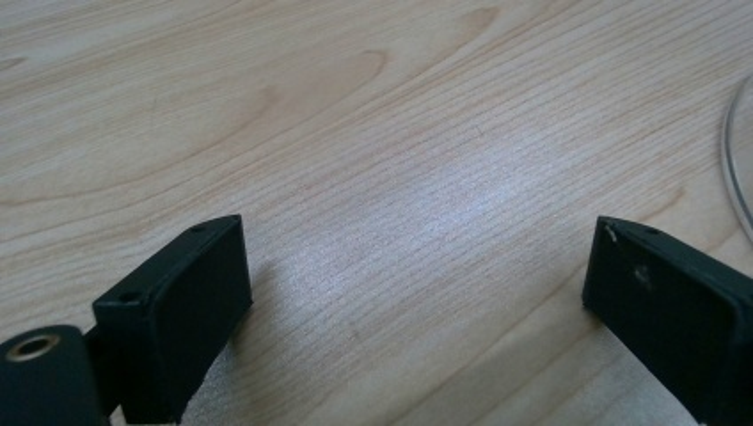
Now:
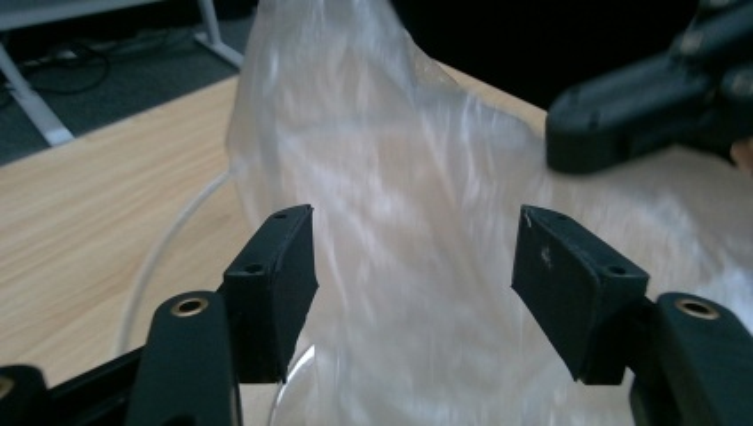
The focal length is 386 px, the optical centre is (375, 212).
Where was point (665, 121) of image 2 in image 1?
moved
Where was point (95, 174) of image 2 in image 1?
out of view
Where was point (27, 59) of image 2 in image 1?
out of view
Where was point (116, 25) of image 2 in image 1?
out of view
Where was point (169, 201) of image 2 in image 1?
out of view
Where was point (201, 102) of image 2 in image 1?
out of view
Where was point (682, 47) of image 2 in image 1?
moved
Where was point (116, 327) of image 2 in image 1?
out of view
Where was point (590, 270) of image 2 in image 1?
on the gripper
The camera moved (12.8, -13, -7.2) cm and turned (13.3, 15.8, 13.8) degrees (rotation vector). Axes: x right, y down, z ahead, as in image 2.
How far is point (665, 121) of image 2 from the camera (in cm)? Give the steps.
In image 1: it moved, so can't triangulate
Depth by eye ~ 10.5 cm
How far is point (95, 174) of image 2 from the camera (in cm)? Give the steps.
In image 1: out of view, so can't triangulate
Depth by eye ~ 33.5 cm
